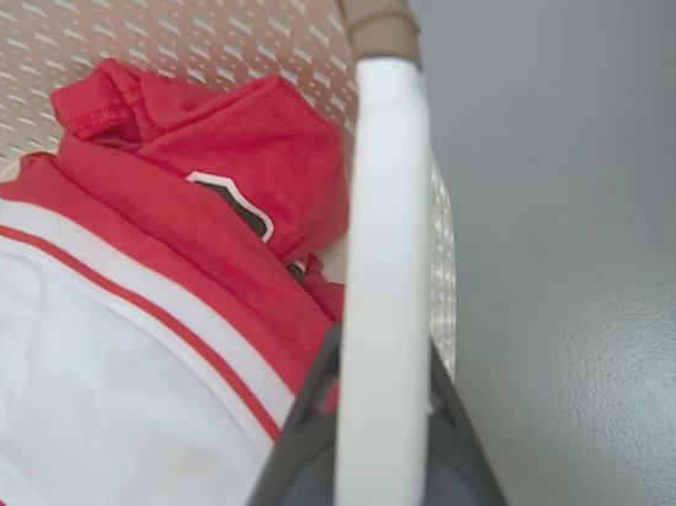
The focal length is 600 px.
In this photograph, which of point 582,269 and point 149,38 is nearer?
point 149,38

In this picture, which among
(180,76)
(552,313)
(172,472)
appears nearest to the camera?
(172,472)

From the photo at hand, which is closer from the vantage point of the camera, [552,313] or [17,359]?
[17,359]

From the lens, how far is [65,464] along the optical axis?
175 millimetres

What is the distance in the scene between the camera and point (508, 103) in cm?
28.1

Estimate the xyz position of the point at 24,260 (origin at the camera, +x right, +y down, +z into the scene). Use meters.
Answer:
(-0.095, 0.003, 0.182)

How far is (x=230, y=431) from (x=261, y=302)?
0.127ft

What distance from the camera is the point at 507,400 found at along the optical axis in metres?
0.256

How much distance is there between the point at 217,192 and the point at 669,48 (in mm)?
209

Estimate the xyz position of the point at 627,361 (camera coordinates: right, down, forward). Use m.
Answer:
(0.122, 0.046, 0.246)

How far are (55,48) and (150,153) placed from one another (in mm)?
52

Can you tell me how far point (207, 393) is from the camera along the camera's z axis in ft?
0.542

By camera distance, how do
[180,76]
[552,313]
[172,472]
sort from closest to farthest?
[172,472]
[180,76]
[552,313]

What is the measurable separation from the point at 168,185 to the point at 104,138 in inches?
1.61

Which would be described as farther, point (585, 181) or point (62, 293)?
point (585, 181)

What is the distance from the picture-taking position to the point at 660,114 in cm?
25.9

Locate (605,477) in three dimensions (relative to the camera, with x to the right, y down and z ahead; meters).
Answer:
(0.112, 0.094, 0.241)

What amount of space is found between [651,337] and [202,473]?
0.621ft

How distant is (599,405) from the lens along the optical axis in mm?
246

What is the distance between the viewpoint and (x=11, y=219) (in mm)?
188

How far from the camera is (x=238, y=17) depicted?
0.576 ft

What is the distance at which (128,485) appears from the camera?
0.170m

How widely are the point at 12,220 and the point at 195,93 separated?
7.1cm
